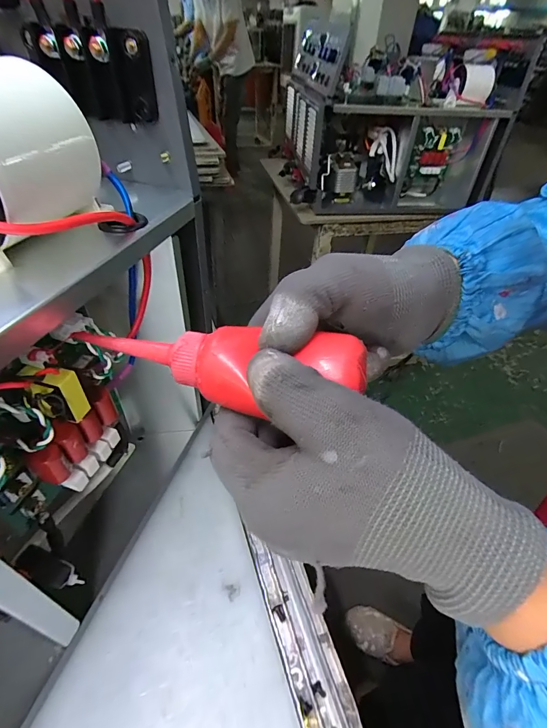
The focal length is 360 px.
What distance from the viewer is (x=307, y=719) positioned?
25.3 cm

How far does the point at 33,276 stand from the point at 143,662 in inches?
11.00

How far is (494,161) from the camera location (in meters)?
0.997

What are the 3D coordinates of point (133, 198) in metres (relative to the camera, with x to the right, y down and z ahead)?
(-0.116, -0.138, 0.300)

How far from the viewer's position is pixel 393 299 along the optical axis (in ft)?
0.622

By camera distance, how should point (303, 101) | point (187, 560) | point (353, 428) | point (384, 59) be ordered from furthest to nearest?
point (384, 59) → point (303, 101) → point (187, 560) → point (353, 428)

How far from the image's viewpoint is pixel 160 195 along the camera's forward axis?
0.292 m

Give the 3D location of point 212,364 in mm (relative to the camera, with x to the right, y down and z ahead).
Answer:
(-30, 0, 178)

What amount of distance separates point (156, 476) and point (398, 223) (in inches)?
38.23

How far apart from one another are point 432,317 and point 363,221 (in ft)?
2.939

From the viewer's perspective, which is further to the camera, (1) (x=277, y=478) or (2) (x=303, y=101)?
(2) (x=303, y=101)

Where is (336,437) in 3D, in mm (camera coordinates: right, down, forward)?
(22, 26, 126)

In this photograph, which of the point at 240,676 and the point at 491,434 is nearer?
the point at 240,676

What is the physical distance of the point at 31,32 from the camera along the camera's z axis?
9.29 inches

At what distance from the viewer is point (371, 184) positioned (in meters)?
1.008

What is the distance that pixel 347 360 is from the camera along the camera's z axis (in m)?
0.167

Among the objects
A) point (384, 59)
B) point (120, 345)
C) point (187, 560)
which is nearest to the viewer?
point (120, 345)

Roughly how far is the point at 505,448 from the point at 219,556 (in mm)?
1343

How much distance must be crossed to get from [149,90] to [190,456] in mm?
323

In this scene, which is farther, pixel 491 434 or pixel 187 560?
pixel 491 434

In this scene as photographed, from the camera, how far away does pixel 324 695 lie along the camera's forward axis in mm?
266

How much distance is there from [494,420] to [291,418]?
1.476 m

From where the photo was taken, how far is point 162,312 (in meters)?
0.313
